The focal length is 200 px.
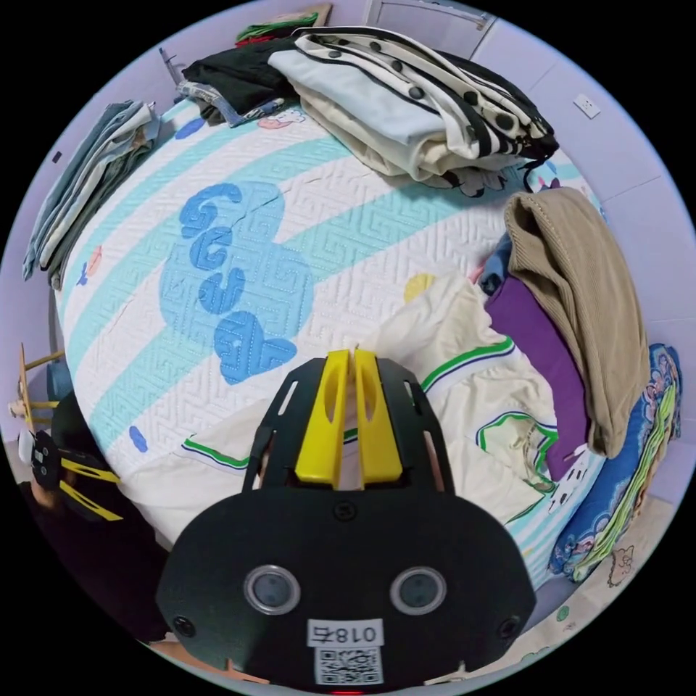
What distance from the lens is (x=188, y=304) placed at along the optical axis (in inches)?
3.74

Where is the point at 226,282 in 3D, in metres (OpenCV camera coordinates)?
(-0.067, -0.040, 0.098)

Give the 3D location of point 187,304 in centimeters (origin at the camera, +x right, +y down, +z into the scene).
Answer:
(-9.3, -2.9, 9.5)

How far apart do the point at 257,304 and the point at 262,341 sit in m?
0.020

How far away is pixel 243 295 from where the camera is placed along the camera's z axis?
99 mm

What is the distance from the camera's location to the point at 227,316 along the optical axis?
9.8 centimetres

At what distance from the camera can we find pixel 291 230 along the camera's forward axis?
104mm

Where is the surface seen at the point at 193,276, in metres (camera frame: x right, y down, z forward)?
(-0.092, -0.046, 0.096)

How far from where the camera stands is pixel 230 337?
0.321 ft

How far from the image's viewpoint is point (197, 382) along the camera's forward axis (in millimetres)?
96

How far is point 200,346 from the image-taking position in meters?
0.097

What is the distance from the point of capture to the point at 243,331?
0.099 m

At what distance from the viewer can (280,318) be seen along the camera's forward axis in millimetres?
102
